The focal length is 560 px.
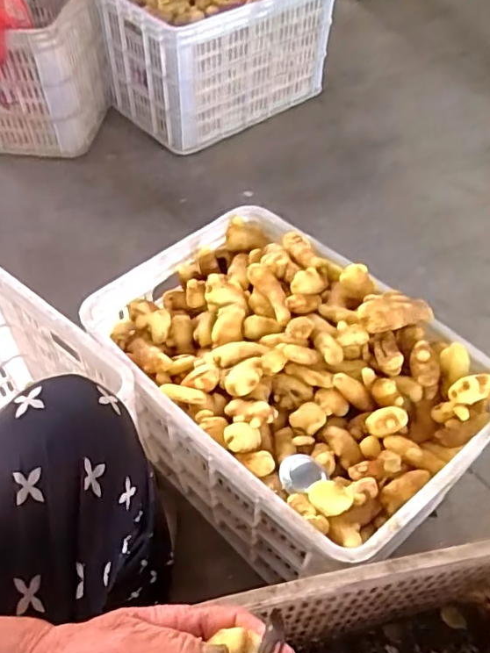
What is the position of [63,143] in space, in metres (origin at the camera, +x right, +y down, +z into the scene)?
(-0.459, -0.424, 1.497)

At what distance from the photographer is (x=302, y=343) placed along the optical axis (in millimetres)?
764

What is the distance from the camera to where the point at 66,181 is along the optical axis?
58.12 inches

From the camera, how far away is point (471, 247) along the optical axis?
53.20 inches

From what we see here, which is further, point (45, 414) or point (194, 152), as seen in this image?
point (194, 152)

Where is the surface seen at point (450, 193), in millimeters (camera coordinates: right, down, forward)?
(489, -288, 1472)

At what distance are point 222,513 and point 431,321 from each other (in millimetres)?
396

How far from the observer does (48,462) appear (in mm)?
436

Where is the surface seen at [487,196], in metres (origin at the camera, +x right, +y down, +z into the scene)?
(0.575, -0.279, 1.461)

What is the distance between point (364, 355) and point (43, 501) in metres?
0.487

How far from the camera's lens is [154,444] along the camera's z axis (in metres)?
0.867

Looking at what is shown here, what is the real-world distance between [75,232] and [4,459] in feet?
3.179

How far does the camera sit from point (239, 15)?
56.00 inches

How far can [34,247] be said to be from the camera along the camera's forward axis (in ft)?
4.103

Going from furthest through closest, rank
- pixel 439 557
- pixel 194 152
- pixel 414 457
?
pixel 194 152
pixel 414 457
pixel 439 557

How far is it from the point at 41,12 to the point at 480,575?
190.0 centimetres

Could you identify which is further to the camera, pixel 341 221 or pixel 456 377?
pixel 341 221

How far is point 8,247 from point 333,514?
0.954 metres

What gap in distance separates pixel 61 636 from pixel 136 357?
512 mm

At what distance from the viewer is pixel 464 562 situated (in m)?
0.579

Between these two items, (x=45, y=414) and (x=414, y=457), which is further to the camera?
(x=414, y=457)

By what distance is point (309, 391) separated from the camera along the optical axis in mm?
743

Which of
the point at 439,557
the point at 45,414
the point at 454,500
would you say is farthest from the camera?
the point at 454,500
